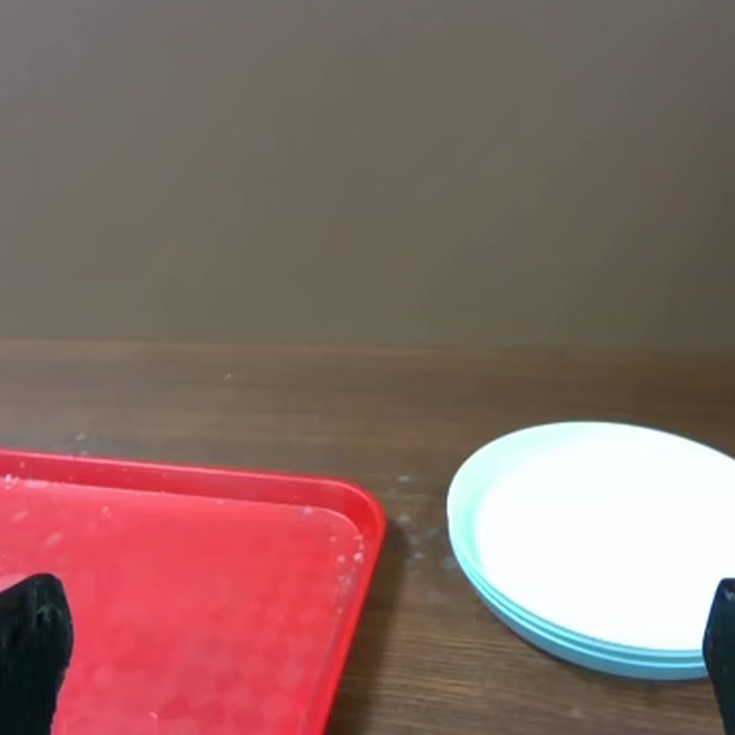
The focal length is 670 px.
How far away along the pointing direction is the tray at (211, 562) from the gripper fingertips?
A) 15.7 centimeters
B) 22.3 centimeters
B
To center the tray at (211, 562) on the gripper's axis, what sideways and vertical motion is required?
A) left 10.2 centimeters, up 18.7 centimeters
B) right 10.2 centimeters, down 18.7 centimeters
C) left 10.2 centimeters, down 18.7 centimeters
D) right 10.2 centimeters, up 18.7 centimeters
C
